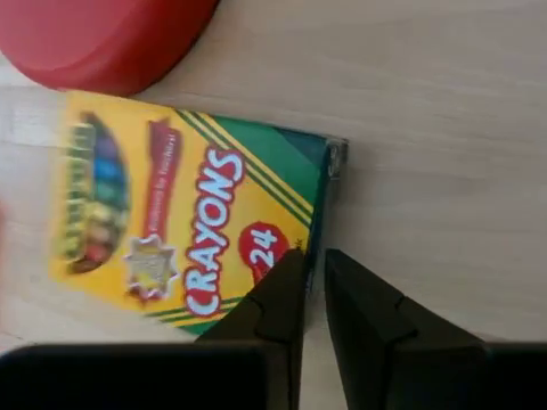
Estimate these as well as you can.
Prompt: how far away is the spot at (426, 132) from the camera in this shot
In m, please. Number only.
Response: 0.111

Prompt: I need the actual distance from the spot at (426, 132) to the spot at (79, 329), not the on-screen one. In m, please. Number only.
Response: 0.200

Prompt: Distance from camera: which is greater, the spot at (79, 329) or the spot at (405, 331)?
Response: spot at (79, 329)

Prompt: Depth to the spot at (491, 239), please. In m, please. Number only.
Response: 0.105

Prompt: How far away does the spot at (293, 311) sit from the point where this was shot? In m, please. Number only.
Response: 0.069

Prompt: Tell me the distance between the spot at (293, 311) and the spot at (491, 239). In m, please. Number only.
Response: 0.070

